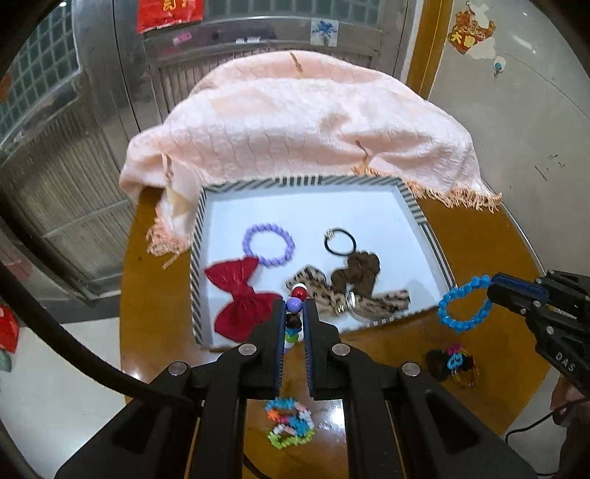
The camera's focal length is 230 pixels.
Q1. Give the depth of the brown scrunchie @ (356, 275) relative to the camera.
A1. approximately 264mm

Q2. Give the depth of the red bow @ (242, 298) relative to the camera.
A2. approximately 242mm

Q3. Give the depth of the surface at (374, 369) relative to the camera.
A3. approximately 66mm

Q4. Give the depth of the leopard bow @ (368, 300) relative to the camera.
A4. approximately 240mm

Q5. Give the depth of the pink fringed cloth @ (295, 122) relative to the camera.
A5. approximately 312mm

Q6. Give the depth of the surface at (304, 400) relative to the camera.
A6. approximately 205mm

